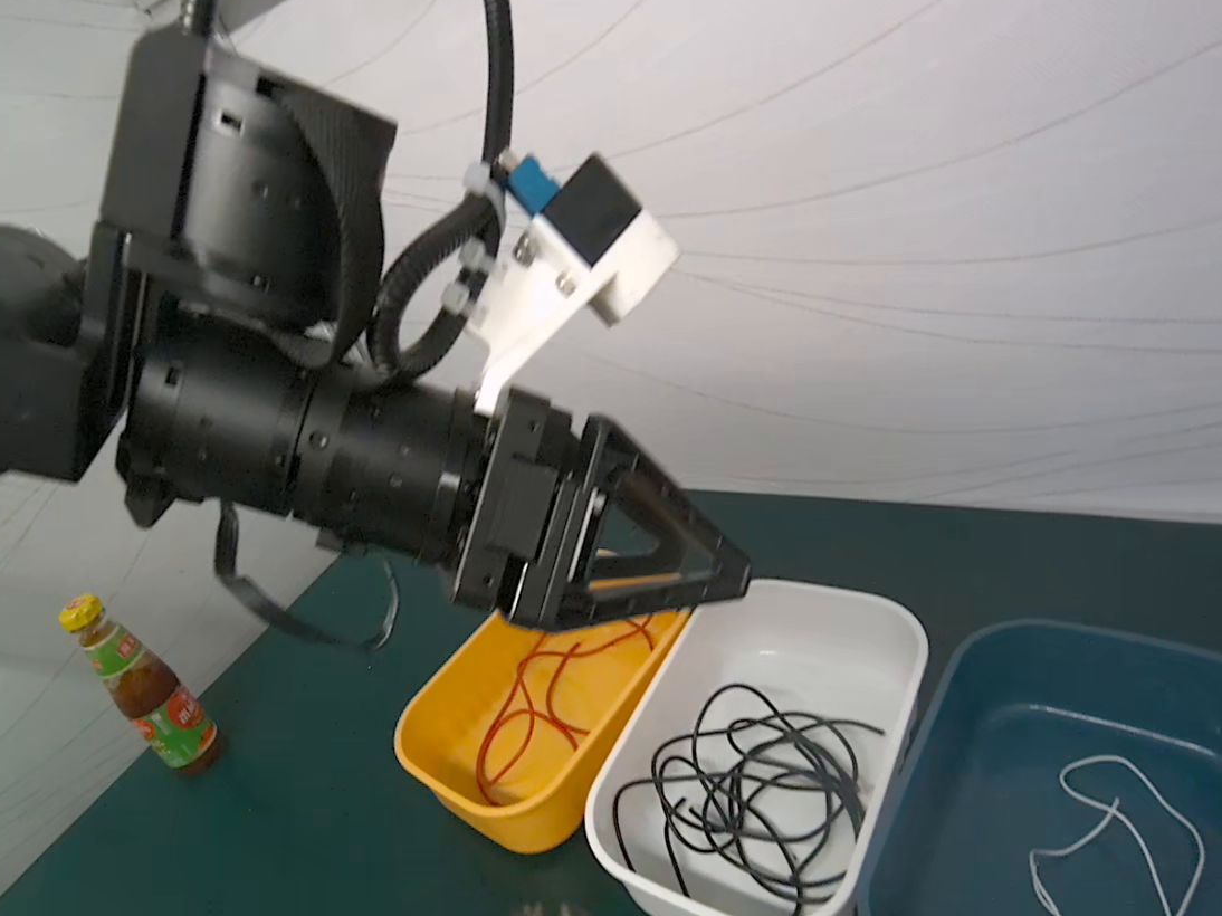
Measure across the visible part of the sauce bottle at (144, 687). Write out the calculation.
Actual size ≈ 19.3 cm
Edge pixels: (71, 602), (210, 765)
Size in pixels = √((210 − 71)² + (765 − 602)²) = 214 px
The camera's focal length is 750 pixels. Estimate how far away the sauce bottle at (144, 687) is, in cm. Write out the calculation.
Distance = focal length × actual size / size in pixels = 750 × 19.3 / 214 = 67.6 cm
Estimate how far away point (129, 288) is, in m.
0.215
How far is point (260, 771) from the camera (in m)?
0.700
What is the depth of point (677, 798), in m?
0.527
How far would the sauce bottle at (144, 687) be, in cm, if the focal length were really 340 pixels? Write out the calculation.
Distance = focal length × actual size / size in pixels = 340 × 19.3 / 214 = 30.7 cm
